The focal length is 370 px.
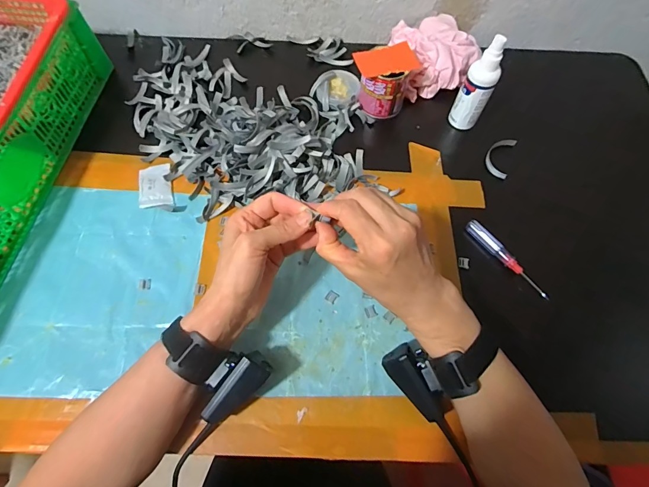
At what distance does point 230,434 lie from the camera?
1.166 feet

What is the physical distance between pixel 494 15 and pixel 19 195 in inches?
27.83

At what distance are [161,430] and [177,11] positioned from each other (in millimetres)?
590

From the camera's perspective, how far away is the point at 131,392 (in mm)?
305

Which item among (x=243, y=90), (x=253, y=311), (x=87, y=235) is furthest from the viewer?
(x=243, y=90)

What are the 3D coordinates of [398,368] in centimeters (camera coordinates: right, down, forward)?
(6.9, 11.8, 34.4)

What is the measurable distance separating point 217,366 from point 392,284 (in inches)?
6.83

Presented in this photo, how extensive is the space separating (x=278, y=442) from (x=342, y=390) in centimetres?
7.8

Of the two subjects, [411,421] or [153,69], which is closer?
[411,421]

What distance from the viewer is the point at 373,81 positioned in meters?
0.48

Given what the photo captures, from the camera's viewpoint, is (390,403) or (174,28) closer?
(390,403)

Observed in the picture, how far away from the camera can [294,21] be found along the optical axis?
0.58 m

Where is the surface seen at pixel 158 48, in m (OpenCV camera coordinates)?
(-0.266, -0.314, 0.588)

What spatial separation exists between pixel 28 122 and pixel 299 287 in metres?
0.38

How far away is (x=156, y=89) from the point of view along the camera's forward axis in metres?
0.55

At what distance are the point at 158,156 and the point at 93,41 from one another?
0.20 meters

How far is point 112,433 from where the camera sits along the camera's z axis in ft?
0.95

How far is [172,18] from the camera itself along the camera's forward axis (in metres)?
0.58

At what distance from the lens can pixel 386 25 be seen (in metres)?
0.59

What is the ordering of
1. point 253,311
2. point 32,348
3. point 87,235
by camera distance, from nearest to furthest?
point 253,311 < point 32,348 < point 87,235

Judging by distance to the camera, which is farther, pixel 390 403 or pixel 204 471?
pixel 204 471

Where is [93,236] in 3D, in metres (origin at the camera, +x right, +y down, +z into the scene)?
(-0.277, -0.008, 0.438)

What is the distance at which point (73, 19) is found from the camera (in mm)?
475
